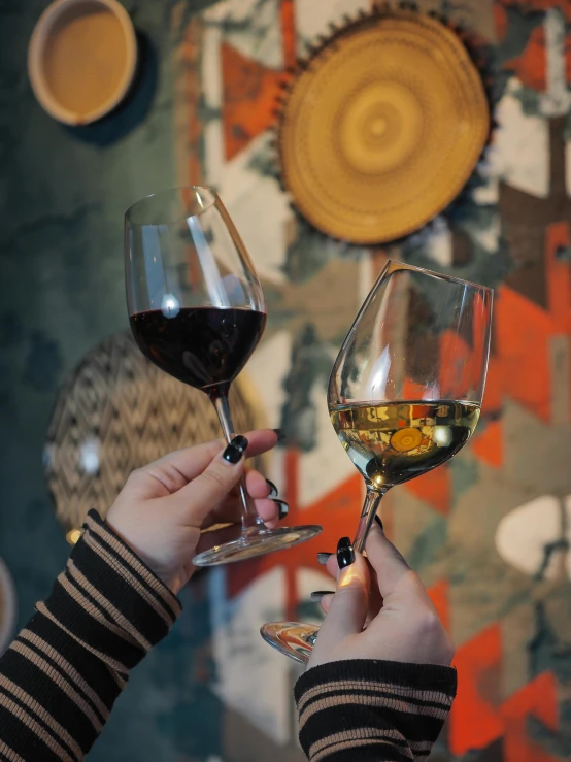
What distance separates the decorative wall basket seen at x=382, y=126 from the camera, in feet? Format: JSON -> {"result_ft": 4.5}
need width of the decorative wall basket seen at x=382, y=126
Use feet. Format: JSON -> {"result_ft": 1.0}
